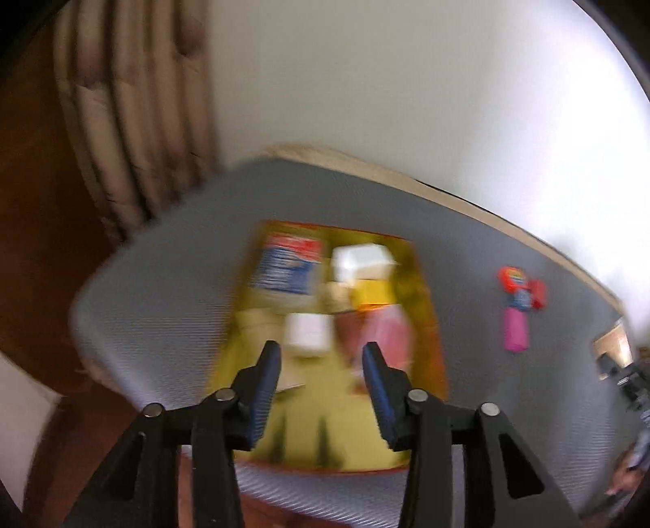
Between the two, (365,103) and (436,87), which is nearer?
(436,87)

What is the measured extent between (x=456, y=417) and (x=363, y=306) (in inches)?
7.27

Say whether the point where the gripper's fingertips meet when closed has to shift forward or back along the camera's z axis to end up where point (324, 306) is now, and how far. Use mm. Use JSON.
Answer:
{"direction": "forward", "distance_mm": 122}

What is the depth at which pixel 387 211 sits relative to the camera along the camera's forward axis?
1.411 feet

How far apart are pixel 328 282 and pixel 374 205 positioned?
0.23 meters

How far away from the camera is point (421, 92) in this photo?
0.37 meters

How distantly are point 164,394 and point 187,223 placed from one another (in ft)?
0.90

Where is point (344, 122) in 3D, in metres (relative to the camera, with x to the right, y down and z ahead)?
(0.053, -0.363, 0.503)

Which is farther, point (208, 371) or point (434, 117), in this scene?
point (434, 117)

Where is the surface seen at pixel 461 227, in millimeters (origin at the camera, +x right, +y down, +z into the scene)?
(274, -99, 432)

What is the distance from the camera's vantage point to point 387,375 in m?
0.09

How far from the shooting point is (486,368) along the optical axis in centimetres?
25.1

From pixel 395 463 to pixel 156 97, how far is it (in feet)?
2.94

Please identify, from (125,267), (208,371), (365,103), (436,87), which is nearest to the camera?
(208,371)

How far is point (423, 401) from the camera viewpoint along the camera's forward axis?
71 millimetres

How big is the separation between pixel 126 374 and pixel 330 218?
0.37 metres

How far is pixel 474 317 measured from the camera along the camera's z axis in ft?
0.98

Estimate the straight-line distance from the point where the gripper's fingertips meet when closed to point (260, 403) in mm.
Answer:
58

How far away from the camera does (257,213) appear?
0.39 meters

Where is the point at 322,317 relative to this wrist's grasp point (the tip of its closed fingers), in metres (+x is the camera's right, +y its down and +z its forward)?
(0.001, 0.001, 0.097)

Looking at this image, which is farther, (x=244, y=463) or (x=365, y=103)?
(x=365, y=103)

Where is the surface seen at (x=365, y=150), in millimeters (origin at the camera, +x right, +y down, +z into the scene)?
(103, -303, 536)

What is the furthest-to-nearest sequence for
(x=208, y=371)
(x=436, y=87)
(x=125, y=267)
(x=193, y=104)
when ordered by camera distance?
1. (x=193, y=104)
2. (x=436, y=87)
3. (x=125, y=267)
4. (x=208, y=371)

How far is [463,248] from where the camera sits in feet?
1.28

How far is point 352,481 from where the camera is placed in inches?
6.75

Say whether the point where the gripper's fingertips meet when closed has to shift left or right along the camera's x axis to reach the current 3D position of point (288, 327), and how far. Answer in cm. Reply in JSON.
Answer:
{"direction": "left", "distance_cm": 3.1}

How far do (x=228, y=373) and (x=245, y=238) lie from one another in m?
0.20
